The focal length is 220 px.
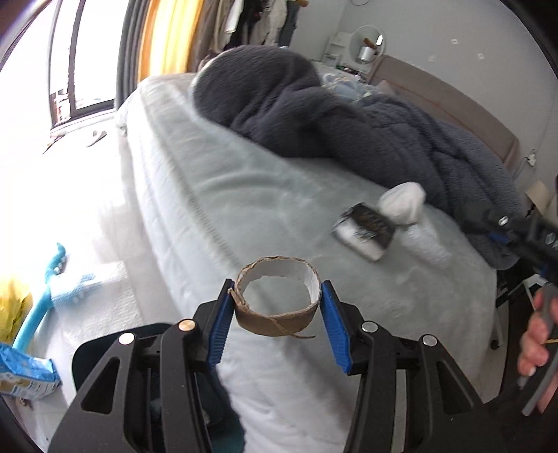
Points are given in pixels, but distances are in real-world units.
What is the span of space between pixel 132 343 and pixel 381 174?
0.40 meters

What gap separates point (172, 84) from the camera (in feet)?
1.70

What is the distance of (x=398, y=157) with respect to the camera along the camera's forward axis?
339 millimetres

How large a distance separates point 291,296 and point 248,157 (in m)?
0.20

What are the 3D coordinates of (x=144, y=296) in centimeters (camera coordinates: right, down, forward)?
(-38.5, 19.2, 51.8)

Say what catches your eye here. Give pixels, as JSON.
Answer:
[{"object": "cardboard ring", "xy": [277, 315]}]

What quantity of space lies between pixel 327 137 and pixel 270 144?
89 mm

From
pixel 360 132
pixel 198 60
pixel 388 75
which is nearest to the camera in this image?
pixel 360 132

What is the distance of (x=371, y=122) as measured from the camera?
37.3cm

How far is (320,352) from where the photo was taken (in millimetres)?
129

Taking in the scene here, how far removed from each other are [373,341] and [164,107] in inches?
21.87

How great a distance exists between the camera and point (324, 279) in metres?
0.17

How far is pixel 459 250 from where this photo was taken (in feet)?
0.93

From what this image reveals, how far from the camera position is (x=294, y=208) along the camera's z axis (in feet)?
0.73

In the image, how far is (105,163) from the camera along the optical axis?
865mm

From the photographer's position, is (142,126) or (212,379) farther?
(142,126)

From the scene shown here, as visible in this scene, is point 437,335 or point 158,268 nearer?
point 437,335

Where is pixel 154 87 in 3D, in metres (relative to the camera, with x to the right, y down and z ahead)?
(-0.428, -0.499, 0.530)
